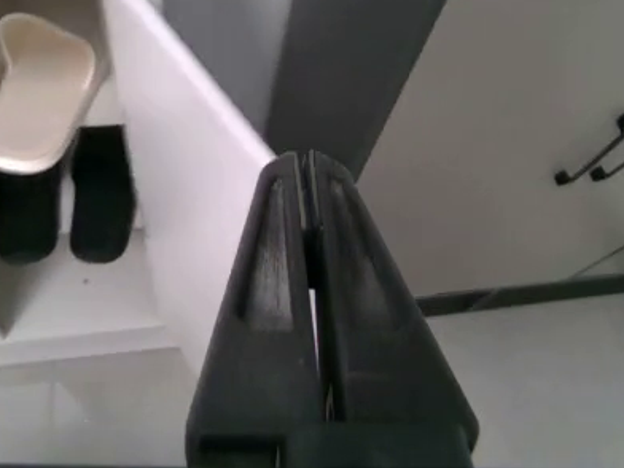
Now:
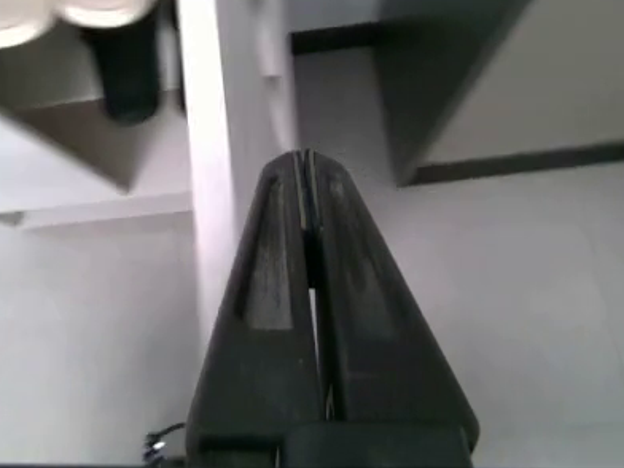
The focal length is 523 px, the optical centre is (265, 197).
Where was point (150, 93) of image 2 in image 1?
[45, 235]
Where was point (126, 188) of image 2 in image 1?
[3, 332]
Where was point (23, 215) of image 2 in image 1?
out of view
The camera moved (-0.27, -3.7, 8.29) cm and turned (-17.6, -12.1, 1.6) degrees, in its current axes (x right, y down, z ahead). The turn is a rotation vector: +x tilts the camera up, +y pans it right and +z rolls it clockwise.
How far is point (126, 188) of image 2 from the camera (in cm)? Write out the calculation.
Same point in image 1: (3, 332)
Lens distortion: small
Corrected for the turn = (3, 332) rotated by (17.6, 12.1, -1.6) degrees = (137, 169)
Parallax in y = 169 - 188 = -19 px
Pixels from centre = 169 - 197 = -28 px
Depth = (focal length · move down - pixels from centre · move ahead) / parallax = (523 · (-3.7) - (-28) · 8.29) / (-19) = (-1935.1 - (-232.12)) / (-19) = -1702.98 / (-19) = 89.6 cm
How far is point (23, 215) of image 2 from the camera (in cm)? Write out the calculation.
Same point in image 1: out of view, so can't triangulate
Depth by eye ≈ 106.0 cm
